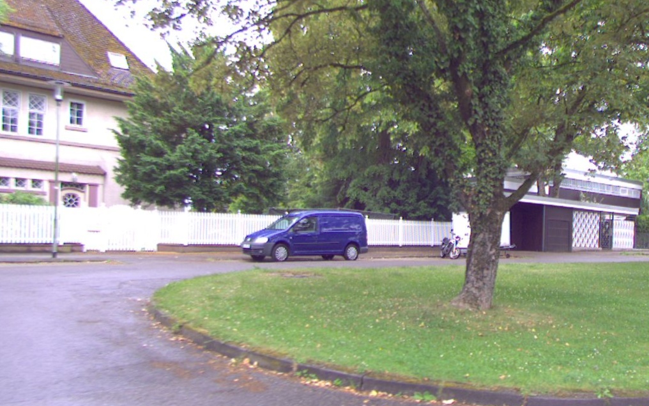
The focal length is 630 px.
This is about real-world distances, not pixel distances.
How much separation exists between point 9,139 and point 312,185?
1490 centimetres

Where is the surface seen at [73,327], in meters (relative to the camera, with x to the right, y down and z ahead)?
(-3.19, 1.55, 8.70)

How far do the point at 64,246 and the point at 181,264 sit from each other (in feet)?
21.9

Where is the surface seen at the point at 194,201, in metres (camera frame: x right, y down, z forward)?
(-5.01, -0.04, 26.09)

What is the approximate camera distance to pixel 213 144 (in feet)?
82.5

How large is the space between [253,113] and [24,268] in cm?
1290

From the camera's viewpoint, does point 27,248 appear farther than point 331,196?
No

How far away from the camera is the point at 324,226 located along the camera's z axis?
23124mm

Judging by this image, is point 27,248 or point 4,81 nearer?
point 27,248

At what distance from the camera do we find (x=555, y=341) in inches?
309

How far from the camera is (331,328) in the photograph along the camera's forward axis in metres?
8.40

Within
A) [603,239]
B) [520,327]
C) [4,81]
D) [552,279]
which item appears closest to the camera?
[520,327]

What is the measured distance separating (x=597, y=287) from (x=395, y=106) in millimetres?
7235

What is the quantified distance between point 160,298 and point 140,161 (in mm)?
16238

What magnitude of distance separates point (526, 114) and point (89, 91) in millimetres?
23587

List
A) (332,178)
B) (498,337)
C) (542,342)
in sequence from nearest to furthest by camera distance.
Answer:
(542,342) < (498,337) < (332,178)

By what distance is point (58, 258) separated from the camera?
20.0 m

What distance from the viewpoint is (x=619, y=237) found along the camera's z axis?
43.6 metres

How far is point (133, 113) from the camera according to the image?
28.2 meters

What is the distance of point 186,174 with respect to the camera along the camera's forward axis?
25.8 metres

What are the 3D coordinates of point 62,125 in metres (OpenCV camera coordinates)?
(-11.31, -3.21, 30.23)

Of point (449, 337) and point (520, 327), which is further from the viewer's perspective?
point (520, 327)

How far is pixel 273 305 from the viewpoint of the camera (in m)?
9.98
